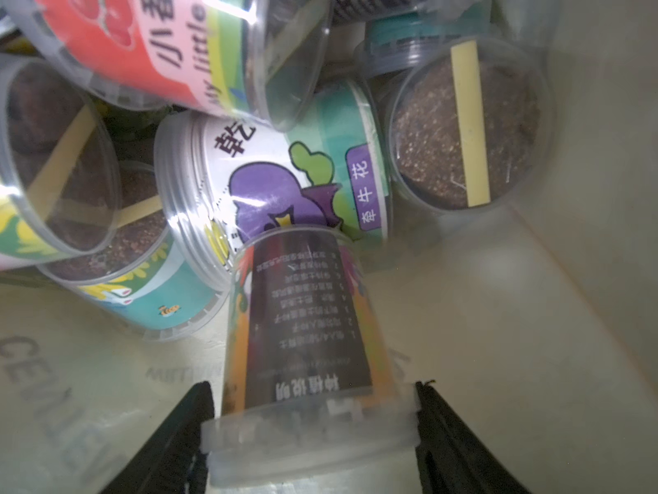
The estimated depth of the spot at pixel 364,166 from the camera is 10.5 centimetres.
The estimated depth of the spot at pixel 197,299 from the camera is 12.4 centimetres.
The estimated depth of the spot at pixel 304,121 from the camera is 10.2 centimetres.
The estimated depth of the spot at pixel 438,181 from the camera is 10.8 centimetres.
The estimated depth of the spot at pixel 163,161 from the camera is 10.2 centimetres.
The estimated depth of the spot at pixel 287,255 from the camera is 9.7 centimetres.
